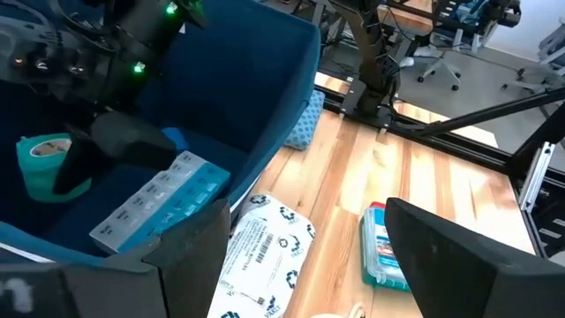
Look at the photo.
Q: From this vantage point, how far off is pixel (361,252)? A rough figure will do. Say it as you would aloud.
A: Forty-five centimetres
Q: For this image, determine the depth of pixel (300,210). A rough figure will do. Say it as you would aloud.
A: Forty-nine centimetres
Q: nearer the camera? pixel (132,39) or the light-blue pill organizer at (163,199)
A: Pixel (132,39)
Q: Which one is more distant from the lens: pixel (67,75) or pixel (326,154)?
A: Pixel (326,154)
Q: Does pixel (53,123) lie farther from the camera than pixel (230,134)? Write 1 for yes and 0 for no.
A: 0
